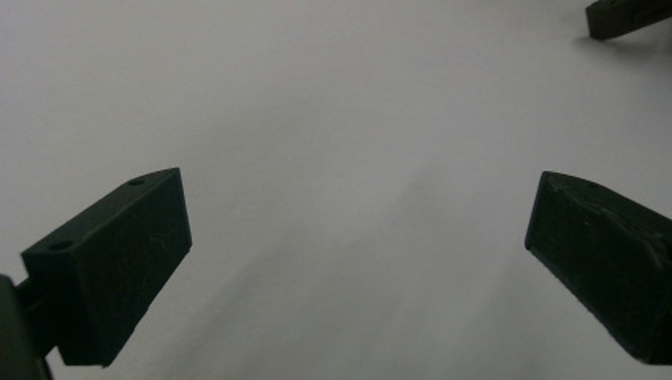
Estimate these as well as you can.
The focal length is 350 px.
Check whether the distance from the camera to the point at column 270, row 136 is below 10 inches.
yes
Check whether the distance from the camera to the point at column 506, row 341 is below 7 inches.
yes
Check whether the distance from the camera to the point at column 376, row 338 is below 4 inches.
no
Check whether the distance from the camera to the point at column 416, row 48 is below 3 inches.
no
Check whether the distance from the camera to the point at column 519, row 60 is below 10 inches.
yes
